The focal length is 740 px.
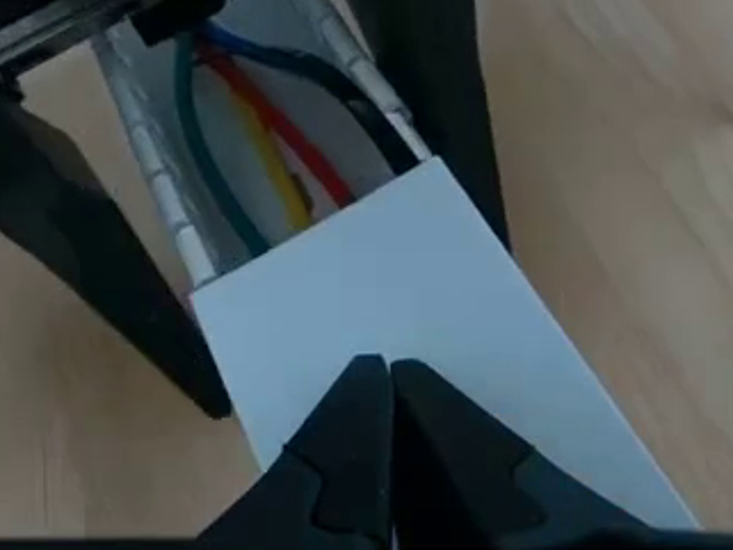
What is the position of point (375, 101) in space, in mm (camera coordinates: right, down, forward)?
(1, -31, 134)

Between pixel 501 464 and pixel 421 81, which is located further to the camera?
pixel 421 81

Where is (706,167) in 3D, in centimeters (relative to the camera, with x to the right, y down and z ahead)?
(7.1, -2.3, 16.1)

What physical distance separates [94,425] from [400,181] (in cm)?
9.5

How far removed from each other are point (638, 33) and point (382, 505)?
14.7cm

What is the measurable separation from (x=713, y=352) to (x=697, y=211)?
30 millimetres

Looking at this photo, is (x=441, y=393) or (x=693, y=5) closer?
(x=441, y=393)

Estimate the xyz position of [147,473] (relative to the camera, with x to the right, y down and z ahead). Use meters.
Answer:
(-0.048, 0.044, 0.160)

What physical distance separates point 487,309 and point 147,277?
6.2 centimetres

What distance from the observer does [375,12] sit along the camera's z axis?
0.137 m

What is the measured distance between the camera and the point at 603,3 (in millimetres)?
180

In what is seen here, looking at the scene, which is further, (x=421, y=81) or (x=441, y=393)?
(x=421, y=81)

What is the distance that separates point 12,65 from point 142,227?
0.061m

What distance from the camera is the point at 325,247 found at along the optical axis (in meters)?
0.120

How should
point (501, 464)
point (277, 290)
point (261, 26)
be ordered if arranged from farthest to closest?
point (261, 26)
point (277, 290)
point (501, 464)

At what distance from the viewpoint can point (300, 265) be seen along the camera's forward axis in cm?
11.9

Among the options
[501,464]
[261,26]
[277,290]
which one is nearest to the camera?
[501,464]

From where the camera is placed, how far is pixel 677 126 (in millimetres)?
166

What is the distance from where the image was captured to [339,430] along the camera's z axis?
79 mm

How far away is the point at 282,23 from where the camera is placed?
0.543 ft

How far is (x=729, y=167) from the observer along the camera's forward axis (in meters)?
0.160

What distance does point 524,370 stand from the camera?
0.108 meters
